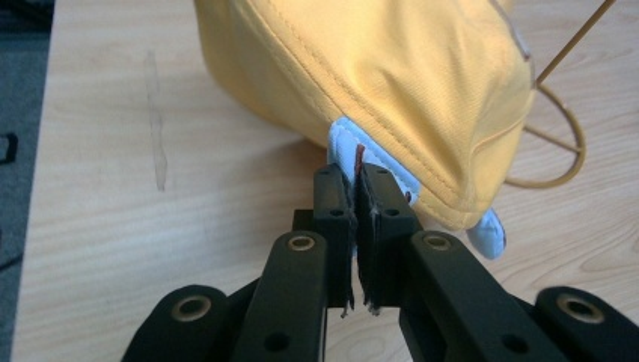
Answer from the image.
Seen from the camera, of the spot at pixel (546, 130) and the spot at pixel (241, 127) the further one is the spot at pixel (546, 130).
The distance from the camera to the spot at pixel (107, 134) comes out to 25 centimetres.
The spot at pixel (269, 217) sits 23 centimetres from the camera.
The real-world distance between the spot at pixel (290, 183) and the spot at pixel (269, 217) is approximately 3 centimetres.
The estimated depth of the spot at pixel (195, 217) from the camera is 23 centimetres.
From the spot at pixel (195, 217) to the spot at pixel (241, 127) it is 9 centimetres.
